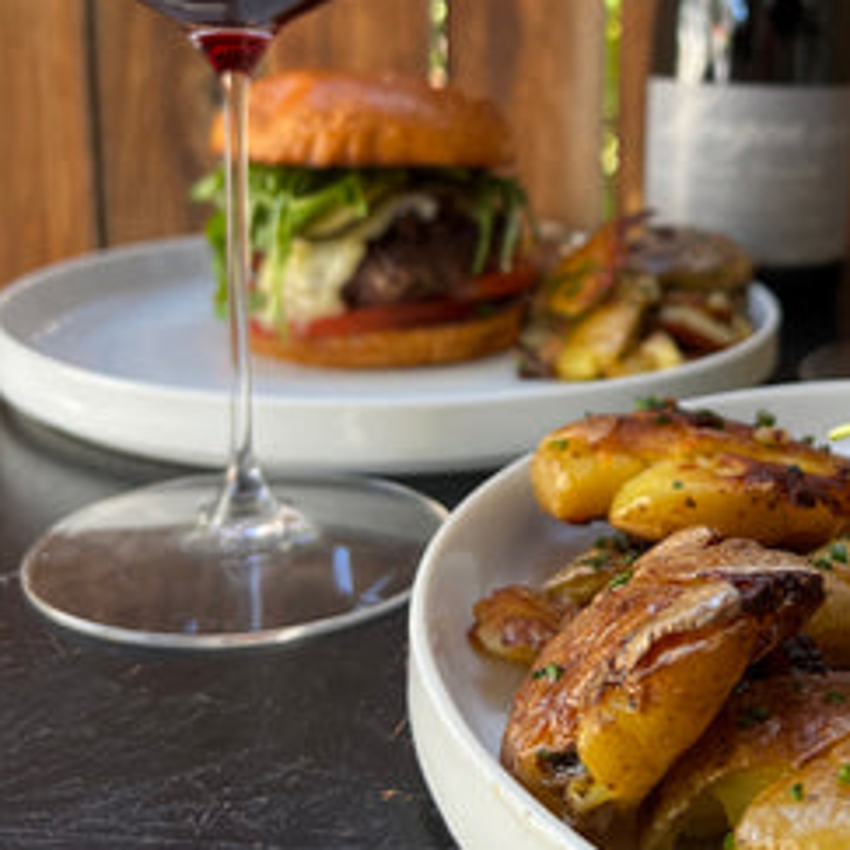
Which sits in front relative to the camera, the spot at (575, 753) or the burger top bun at (369, 124)? the spot at (575, 753)
For the burger at (379, 222) and the spot at (613, 96), whose distance to the camera is larger? the spot at (613, 96)
What's the range from the camera to the spot at (529, 33)? 78 cm
the depth at the spot at (57, 711)? 40 cm
Any idea how far the burger at (379, 222) is from the burger top bun at (369, 124)? 4 cm
